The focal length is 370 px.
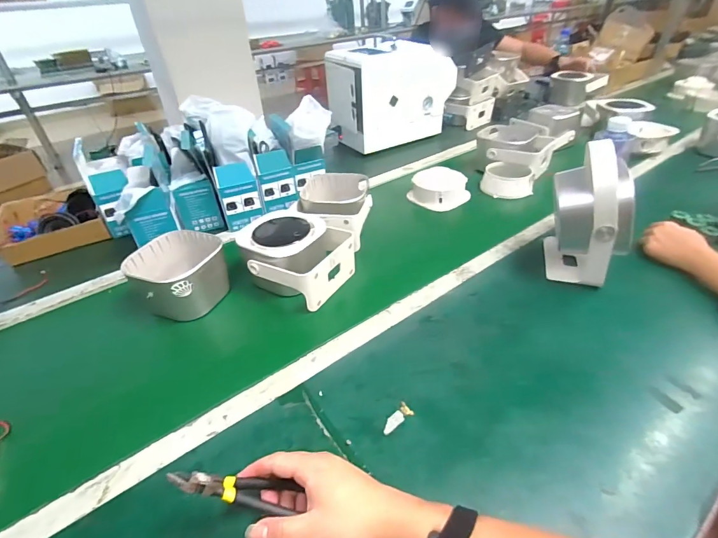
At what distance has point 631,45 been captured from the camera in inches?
68.70

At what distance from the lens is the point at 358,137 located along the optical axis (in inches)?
46.31

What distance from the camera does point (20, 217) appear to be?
3.070ft

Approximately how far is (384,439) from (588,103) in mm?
1381

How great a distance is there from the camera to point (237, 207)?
85.9cm

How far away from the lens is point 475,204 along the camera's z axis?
39.67 inches

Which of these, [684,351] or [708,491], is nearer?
[708,491]

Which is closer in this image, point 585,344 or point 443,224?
point 585,344

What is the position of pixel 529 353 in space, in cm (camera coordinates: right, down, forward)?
(26.3, 13.1, 57.6)

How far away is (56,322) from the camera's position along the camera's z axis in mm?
721

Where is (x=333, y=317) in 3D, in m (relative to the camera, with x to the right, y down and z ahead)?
(-0.050, 0.095, 0.730)

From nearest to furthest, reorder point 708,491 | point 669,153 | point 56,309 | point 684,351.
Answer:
point 708,491 < point 684,351 < point 56,309 < point 669,153

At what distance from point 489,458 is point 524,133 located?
0.942m

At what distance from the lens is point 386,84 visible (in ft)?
3.705

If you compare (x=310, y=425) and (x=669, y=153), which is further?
(x=669, y=153)

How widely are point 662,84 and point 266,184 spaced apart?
220.4 centimetres

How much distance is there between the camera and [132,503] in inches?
16.37

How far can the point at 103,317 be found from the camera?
74.1 cm

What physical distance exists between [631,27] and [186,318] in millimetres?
2237

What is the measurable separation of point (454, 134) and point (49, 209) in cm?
127.8

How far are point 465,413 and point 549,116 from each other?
1.080m

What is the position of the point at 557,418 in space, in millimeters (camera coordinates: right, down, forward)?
(259, 196, 487)

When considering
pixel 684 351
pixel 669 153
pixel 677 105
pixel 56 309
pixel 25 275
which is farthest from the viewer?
pixel 677 105
